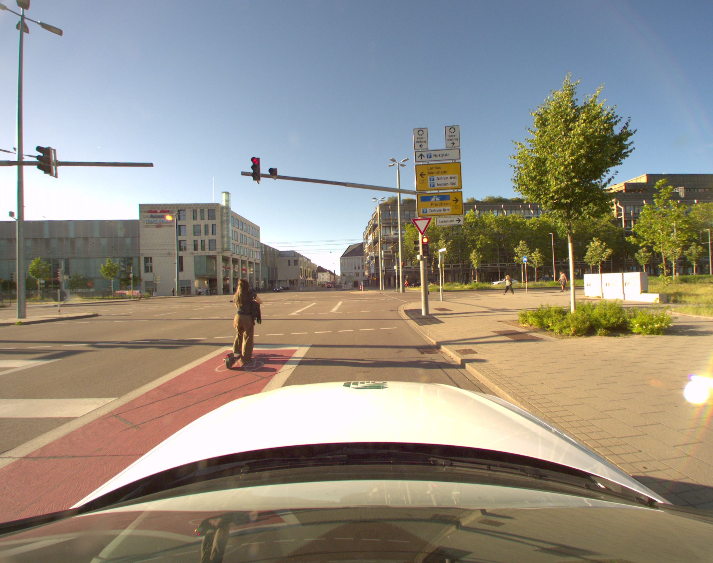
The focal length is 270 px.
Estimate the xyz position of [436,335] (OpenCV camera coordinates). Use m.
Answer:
(2.03, 1.48, 7.19)

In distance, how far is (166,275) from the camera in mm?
60575

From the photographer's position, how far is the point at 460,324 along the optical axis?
848 centimetres

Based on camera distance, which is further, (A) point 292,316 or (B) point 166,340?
(A) point 292,316

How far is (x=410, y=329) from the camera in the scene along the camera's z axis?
824cm

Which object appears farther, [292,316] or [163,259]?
[163,259]

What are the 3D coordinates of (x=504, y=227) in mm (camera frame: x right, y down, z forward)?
(33115, -11957, 61815)

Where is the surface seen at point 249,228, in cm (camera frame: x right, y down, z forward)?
(-3344, -1523, 7977)

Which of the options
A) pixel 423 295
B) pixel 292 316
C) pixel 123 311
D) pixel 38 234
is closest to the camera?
pixel 292 316

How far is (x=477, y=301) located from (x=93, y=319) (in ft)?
65.1

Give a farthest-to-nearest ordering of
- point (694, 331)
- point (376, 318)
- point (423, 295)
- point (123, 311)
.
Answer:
1. point (423, 295)
2. point (123, 311)
3. point (376, 318)
4. point (694, 331)

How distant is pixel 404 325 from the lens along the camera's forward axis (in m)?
8.89

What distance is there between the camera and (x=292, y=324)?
969 centimetres

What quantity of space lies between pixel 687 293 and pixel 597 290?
348cm

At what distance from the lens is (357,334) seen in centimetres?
764

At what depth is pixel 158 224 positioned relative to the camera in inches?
2383

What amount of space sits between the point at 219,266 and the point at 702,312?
68870 mm

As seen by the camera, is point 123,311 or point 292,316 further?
point 123,311

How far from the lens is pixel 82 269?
195 ft

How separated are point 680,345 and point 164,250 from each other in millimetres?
75697

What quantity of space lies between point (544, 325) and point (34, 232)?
93.0 m

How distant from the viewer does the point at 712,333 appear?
18.3 ft

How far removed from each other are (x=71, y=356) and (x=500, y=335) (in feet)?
31.8
